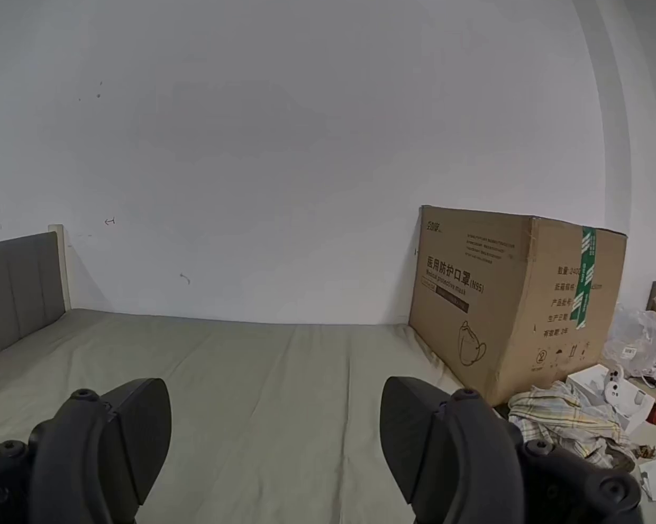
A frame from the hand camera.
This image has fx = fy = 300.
depth difference (point 480,185 farther than point 126,172) = 0.218 meters
distance camera to point 173,279 = 1.067 meters
point 369,128 distance to camera = 1.063 meters
sensor-to-point 52,149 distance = 0.858 meters
sensor-to-point 255,269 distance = 1.111 meters
